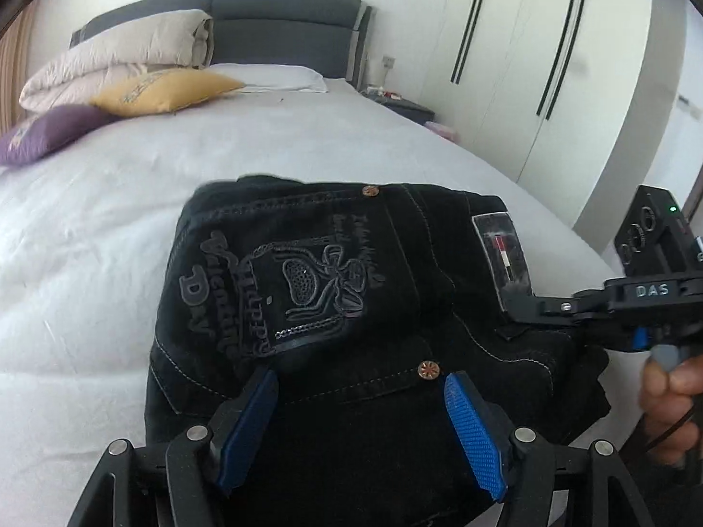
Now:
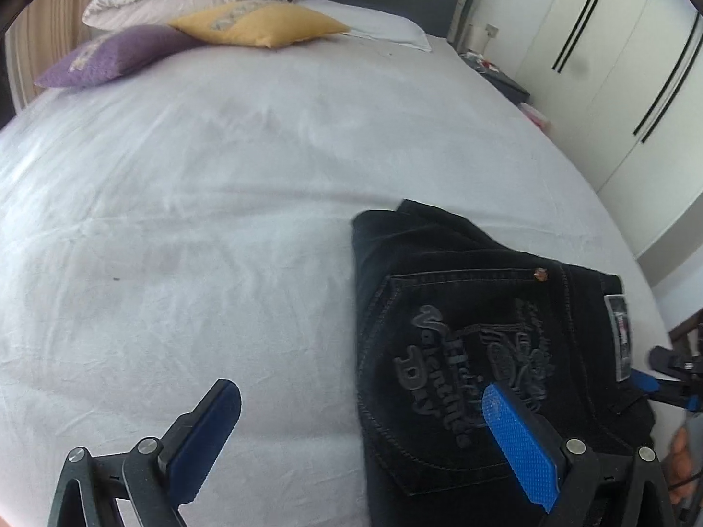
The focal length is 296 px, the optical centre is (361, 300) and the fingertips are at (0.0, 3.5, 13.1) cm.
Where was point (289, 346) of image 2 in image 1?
[119, 299]
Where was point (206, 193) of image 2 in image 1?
[94, 219]
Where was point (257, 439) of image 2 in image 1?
[80, 371]
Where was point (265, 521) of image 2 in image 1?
[70, 443]
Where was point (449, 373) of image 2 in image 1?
[234, 295]
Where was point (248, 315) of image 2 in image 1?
[98, 285]
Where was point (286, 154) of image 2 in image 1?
[159, 182]
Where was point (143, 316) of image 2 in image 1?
[33, 303]
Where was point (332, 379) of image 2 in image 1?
[146, 318]
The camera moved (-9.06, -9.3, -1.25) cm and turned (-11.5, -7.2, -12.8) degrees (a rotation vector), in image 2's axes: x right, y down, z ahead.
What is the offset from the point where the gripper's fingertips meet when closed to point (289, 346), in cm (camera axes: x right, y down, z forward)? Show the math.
In image 1: (119, 299)
Lens distortion: too large to triangulate
Estimated depth ≈ 17.7 cm
Right of the camera ≈ -4.4 cm
Down from the camera ≈ 2.9 cm
From the fingertips = (right, down, depth) - fingertips = (-4.4, 2.9, 17.7) - (0.0, 3.5, 13.1) = (-4.4, -0.6, 4.6) cm
Between the fingers? no
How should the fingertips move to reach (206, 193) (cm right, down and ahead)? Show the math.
In image 1: (94, 219)
Lens distortion: too large to triangulate
Estimated depth ≈ 22.6 cm
Right of the camera ≈ -13.8 cm
Down from the camera ≈ -9.5 cm
From the fingertips = (right, down, depth) - fingertips = (-13.8, -9.5, 22.6) - (0.0, 3.5, 13.1) = (-13.8, -13.0, 9.5) cm
Between the fingers? no
